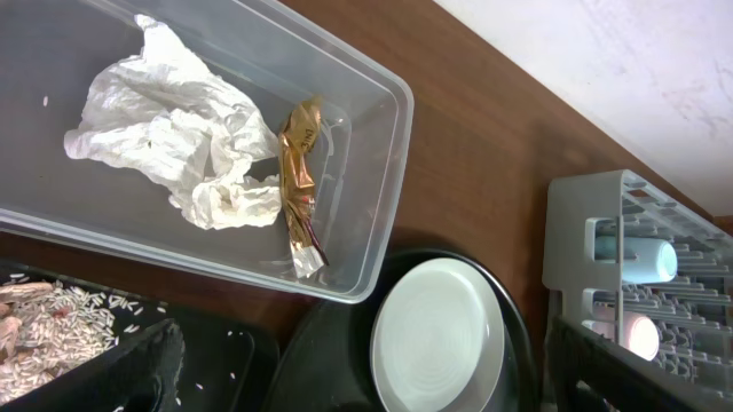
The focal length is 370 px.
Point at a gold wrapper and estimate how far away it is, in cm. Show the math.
Position in the image: (301, 129)
Edge pixels: (298, 105), (306, 275)
Size in the image = √((306 - 298)² + (275 - 105)²) = 170 px
Physical size ≈ 15.1 cm
Depth = focal length · physical size / size in the image = 370 · 15.1 / 170 = 32.9 cm
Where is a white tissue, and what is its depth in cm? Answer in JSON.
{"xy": [166, 116], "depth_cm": 26.2}
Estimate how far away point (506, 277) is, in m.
0.503
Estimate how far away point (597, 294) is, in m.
0.484
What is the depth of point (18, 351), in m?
0.239
